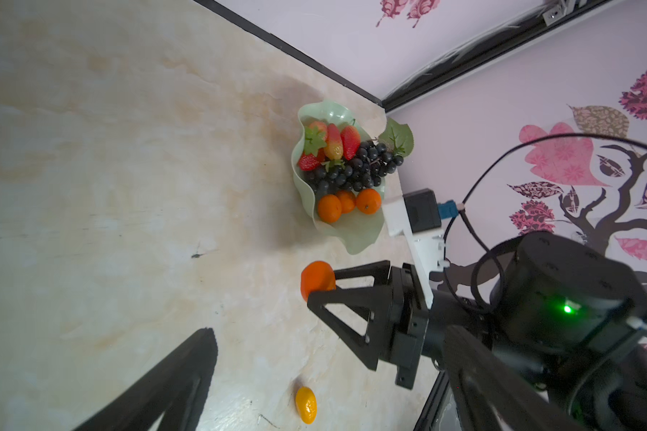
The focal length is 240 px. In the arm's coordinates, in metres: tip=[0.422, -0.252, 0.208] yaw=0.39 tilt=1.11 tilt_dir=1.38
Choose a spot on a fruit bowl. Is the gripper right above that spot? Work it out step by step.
Fruit bowl: pixel (356, 239)
Where the gripper would land: (161, 324)
Gap right in the image: about 0.232 m
Gap up in the image: about 0.108 m
Image right, in the arm's axes = (cos(yaw), sin(yaw)) = (cos(0.39), sin(0.39)) = (0.925, 0.380)
Image up, in the arm's axes = (-sin(yaw), cos(yaw)) = (-0.380, 0.925)
Move = gap right * image right + gap up * image up = 0.232 * (0.925, 0.380) + 0.108 * (-0.380, 0.925) = (0.174, 0.188) m
New position = tip + move = (0.422, -0.252) + (0.174, 0.188) = (0.596, -0.064) m
Distance to move = sqrt(0.174^2 + 0.188^2) = 0.256 m
Lined up (within 0.02 m)? 0.256 >= 0.02, so no
